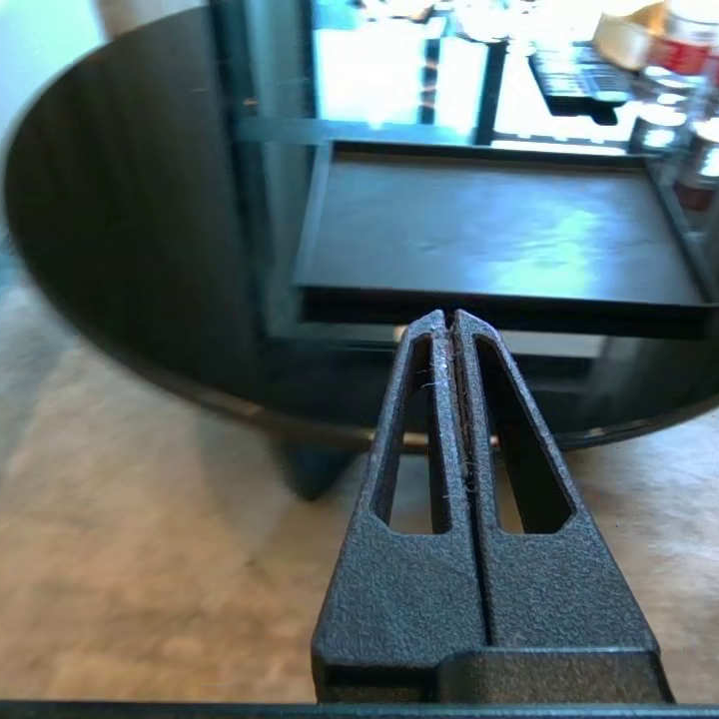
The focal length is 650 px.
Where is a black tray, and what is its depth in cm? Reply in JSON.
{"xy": [527, 238], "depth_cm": 61.5}
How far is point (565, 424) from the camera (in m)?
0.471
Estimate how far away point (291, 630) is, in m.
0.809
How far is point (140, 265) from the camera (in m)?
0.575
